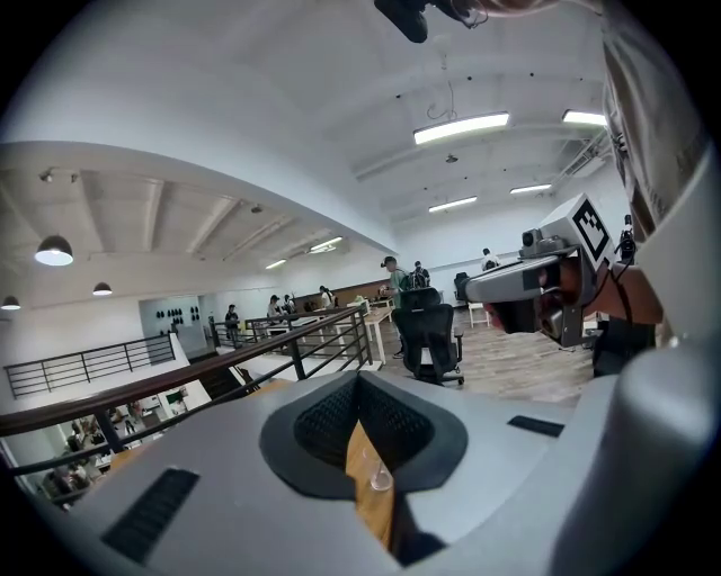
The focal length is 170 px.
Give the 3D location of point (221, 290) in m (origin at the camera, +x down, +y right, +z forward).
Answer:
(0.108, -4.961, 5.166)

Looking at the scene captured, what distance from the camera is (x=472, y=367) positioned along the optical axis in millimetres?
1778

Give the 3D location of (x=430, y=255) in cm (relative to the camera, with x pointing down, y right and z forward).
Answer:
(-98.8, 221.9, 496.9)

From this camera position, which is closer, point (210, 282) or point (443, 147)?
point (443, 147)

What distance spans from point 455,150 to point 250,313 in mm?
7510

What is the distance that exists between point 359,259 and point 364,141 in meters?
3.616

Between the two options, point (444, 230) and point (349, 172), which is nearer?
point (349, 172)

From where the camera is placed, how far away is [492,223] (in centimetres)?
412.7

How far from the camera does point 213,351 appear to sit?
14.576 ft

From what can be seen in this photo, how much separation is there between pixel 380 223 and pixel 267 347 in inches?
144.92

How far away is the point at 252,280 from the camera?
5.855 metres

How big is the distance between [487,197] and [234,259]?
29.454 ft

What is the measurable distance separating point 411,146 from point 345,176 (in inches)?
52.10

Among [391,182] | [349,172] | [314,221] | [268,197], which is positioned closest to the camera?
[268,197]

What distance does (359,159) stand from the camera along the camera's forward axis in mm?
2649

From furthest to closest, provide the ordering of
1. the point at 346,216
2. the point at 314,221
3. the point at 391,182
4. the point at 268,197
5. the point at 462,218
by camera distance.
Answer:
the point at 462,218 → the point at 391,182 → the point at 346,216 → the point at 314,221 → the point at 268,197

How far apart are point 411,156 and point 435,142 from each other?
51.0cm

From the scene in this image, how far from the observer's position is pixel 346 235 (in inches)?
106.30

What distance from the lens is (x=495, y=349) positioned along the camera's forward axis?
2.010 meters

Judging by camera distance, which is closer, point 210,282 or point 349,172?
point 349,172

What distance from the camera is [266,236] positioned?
4713 millimetres

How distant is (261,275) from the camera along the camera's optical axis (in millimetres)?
6105

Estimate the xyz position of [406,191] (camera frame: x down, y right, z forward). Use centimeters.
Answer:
(-238.2, 116.5, 379.8)
